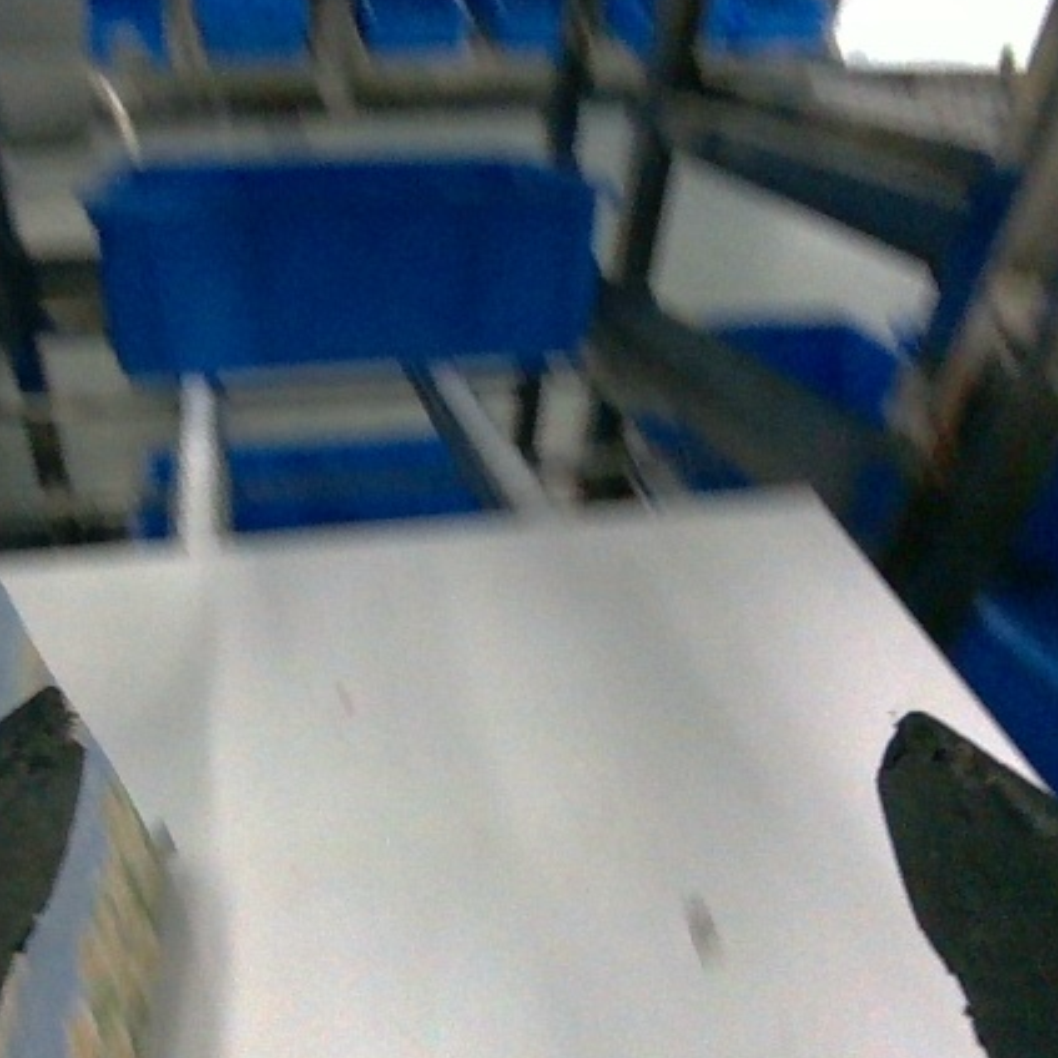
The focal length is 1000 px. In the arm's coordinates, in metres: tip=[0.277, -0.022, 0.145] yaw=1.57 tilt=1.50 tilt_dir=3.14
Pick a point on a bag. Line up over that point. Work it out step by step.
Bag: at (108, 869)
Where the gripper would land: below the image
Offset right in the image ≈ -0.093 m
Offset up in the image ≈ 0.115 m
Image right, in the arm's axes = (cos(yaw), sin(yaw)) = (cos(1.57), sin(1.57)) = (0.001, 1.000)
Image up, in the arm's axes = (-sin(yaw), cos(yaw)) = (-1.000, 0.001)
Move = offset right × image right + offset up × image up = -0.093 × (0.001, 1.000) + 0.115 × (-1.000, 0.001) = (-0.115, -0.093) m
Target = tip + move = (0.277, -0.022) + (-0.115, -0.093) = (0.162, -0.115) m
Length of the move = √((-0.115)² + (-0.093)²) = 0.148 m
Lined up already (within 0.02 m)? 0.148 ≥ 0.02, so no
